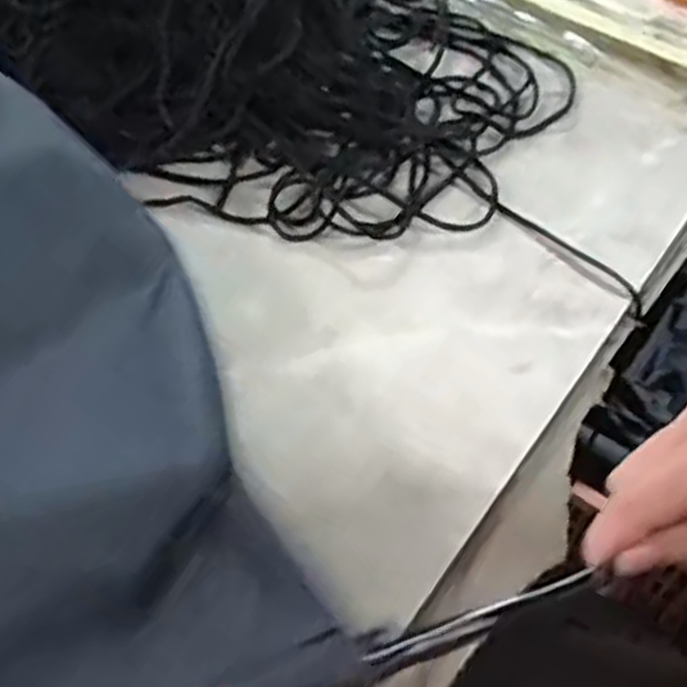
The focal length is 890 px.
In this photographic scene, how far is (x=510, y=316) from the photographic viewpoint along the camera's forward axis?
468 mm

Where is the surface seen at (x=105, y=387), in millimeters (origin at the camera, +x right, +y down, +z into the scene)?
(-102, 19, 387)

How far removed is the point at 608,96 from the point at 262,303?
0.871 ft

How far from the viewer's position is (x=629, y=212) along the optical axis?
0.503 meters

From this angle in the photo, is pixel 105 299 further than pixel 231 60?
No

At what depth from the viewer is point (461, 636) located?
30.8 cm

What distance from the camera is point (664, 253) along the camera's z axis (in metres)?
0.493

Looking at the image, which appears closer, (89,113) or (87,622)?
(87,622)

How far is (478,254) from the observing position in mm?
489

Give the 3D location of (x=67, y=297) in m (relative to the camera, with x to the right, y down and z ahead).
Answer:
(-0.125, -0.021, 0.410)

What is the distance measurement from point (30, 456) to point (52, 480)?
1.5 cm

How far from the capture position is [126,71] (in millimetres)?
536

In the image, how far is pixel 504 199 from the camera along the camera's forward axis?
20.06 inches

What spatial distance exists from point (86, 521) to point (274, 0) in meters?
0.356

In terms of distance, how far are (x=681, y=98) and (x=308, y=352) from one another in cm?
30.0

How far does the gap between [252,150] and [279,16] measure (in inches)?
3.70

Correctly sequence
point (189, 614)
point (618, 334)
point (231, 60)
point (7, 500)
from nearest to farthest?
point (189, 614)
point (7, 500)
point (618, 334)
point (231, 60)

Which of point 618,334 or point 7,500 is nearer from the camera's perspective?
point 7,500

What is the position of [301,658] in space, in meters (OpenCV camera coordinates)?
(-0.015, 0.110, 0.308)

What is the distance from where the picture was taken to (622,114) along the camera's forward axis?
55.1 centimetres

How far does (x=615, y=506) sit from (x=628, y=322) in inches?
7.65

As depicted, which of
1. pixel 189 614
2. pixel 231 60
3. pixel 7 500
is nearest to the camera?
pixel 189 614

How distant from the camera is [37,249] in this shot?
1.373 ft
